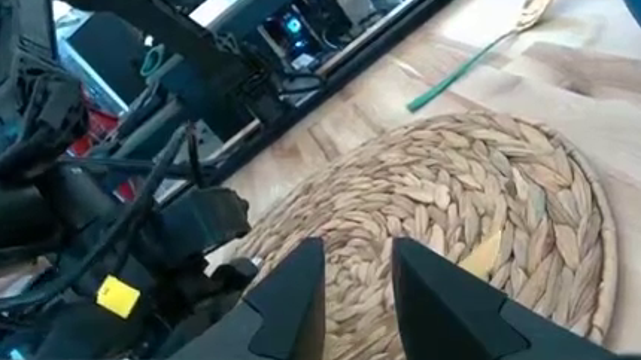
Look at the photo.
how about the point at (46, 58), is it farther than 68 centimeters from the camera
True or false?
false

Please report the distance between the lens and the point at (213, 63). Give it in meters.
0.650 meters

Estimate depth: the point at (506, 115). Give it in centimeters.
38.4 centimeters

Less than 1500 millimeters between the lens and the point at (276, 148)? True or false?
true

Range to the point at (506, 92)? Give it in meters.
0.427 meters

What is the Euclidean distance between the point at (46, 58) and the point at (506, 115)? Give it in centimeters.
34.9 centimeters

